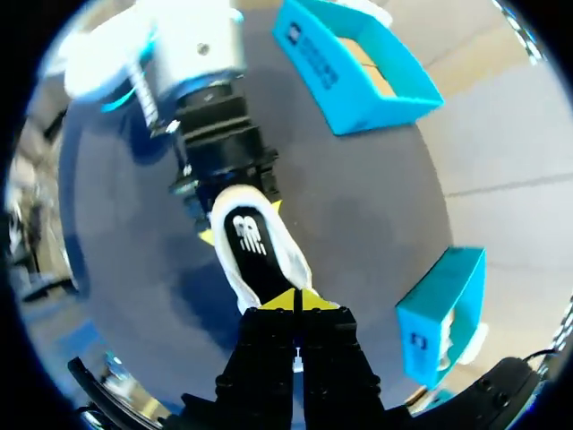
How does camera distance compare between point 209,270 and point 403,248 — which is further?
point 403,248

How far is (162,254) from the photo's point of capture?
23.8 cm

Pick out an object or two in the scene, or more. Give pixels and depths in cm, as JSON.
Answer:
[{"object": "insole", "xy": [248, 238], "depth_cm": 24.6}]

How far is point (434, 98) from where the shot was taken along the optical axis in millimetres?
315

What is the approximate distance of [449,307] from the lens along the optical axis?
26.4 centimetres

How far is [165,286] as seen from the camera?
0.773 ft

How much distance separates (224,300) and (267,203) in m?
0.181

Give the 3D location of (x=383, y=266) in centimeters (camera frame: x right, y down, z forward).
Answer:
(18.2, 9.9, 36.9)

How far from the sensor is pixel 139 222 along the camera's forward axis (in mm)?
226

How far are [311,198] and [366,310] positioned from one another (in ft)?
0.863

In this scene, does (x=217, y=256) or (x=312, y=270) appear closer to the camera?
(x=217, y=256)

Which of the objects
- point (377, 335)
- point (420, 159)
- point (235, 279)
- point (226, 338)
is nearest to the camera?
point (235, 279)

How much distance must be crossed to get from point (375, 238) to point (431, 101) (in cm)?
33.5

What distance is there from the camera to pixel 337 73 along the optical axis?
0.808 feet

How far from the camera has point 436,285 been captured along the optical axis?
1.170 ft

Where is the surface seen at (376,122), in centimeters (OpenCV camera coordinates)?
(16.0, -20.3, 32.9)

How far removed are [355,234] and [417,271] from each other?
0.237 m

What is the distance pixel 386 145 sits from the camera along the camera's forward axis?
39.1 centimetres
